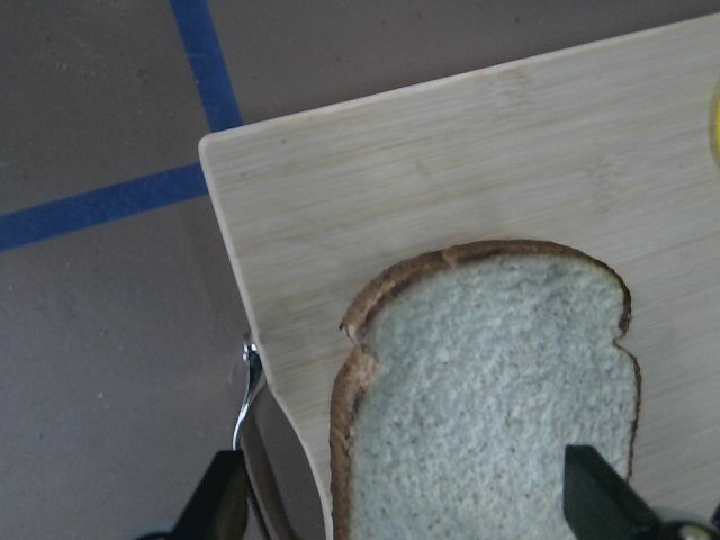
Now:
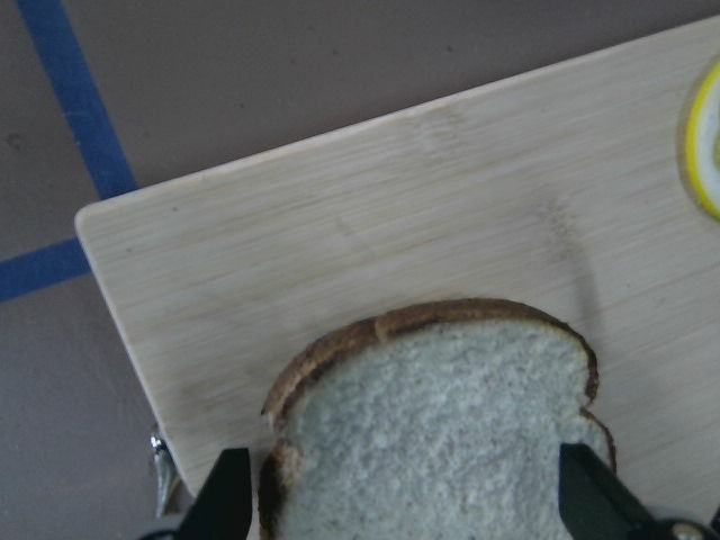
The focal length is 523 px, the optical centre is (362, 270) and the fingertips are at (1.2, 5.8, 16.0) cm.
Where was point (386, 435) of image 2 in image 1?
[448, 350]
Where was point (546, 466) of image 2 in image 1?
[580, 389]
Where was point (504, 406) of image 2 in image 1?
[549, 333]
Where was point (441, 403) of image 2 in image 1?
[496, 326]
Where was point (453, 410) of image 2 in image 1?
[506, 333]
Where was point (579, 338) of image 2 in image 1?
[618, 277]
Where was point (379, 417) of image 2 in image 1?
[443, 335]
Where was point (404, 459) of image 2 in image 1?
[461, 373]
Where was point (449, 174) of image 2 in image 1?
[514, 128]
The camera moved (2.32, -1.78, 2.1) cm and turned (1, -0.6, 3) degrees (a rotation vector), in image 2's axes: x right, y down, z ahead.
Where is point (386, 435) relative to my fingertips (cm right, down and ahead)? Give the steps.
Match in image 1: (448, 350)
Lens distortion: small
Corrected for the turn = (448, 350) rotated by (-1, 0.6, -3) degrees = (458, 355)
Shift in y = 355 - 435 = -80 px
Pixels from centre = 355 - 270 = 85 px
Depth = (focal length * move down - pixels from centre * move ahead) / shift = (523 * (-1.78) - 85 * 2.1) / (-80) = (-930.94 - 178.5) / (-80) = -1109.44 / (-80) = 13.9 cm
Right of the camera = (x - centre x) * depth / focal length = (386 - 362) * 13.9 / 523 = 0.6 cm
Down from the camera = (y - centre y) * depth / focal length = (435 - 270) * 13.9 / 523 = 4.4 cm
From the fingertips = (right, down, depth) - fingertips = (0.6, 4.4, 13.9) - (1.2, 5.8, 16.0) = (-0.6, -1.4, -2.1) cm
Is that point where the fingertips would close? maybe
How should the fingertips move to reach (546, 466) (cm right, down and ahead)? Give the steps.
Match in image 1: (580, 389)
Lens distortion: small
Corrected for the turn = (580, 389) rotated by (-1, 0.6, -3) degrees = (594, 387)
Shift in y = 387 - 466 = -79 px
Pixels from centre = 387 - 270 = 117 px
Depth = (focal length * move down - pixels from centre * move ahead) / shift = (523 * (-1.78) - 117 * 2.1) / (-79) = (-930.94 - 245.7) / (-79) = -1176.64 / (-79) = 14.9 cm
Right of the camera = (x - centre x) * depth / focal length = (546 - 362) * 14.9 / 523 = 5.2 cm
Down from the camera = (y - centre y) * depth / focal length = (466 - 270) * 14.9 / 523 = 5.6 cm
From the fingertips = (right, down, depth) - fingertips = (5.2, 5.6, 14.9) - (1.2, 5.8, 16.0) = (4.0, -0.2, -1.1) cm
Is that point where the fingertips would close? maybe
